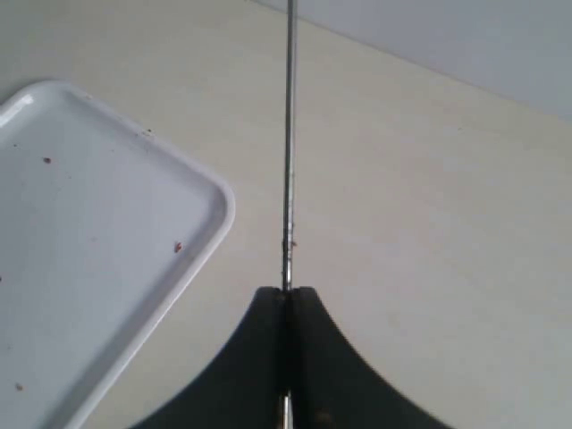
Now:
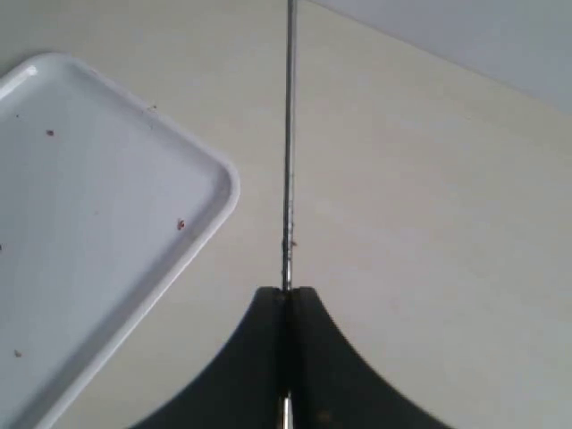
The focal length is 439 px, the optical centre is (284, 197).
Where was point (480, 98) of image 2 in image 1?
[471, 109]
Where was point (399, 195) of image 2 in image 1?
[394, 208]
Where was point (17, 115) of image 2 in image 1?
[14, 144]
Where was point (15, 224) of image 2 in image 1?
[14, 253]
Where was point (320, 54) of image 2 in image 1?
[311, 71]
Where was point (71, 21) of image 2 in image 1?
[65, 49]
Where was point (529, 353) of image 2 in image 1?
[531, 363]
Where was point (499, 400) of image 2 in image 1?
[502, 413]
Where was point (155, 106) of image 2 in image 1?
[149, 130]
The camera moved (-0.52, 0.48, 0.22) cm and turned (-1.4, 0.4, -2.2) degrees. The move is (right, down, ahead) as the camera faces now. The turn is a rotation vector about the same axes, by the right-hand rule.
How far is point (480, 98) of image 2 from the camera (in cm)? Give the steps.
Same point in image 1: (471, 109)
Lens distortion: small
With the camera's turn undone = (471, 109) rotated by (1.4, -0.4, 2.2) degrees = (472, 105)
Disparity in x = 472 - 480 = -8 px, too small to triangulate
Depth ~ 34.3 cm
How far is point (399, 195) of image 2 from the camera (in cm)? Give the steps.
Same point in image 1: (394, 208)
Lens distortion: small
With the camera's turn undone = (394, 208) rotated by (1.4, -0.4, 2.2) degrees = (390, 201)
Disparity in x = 390 - 399 = -9 px, too small to triangulate
Depth ~ 30.7 cm
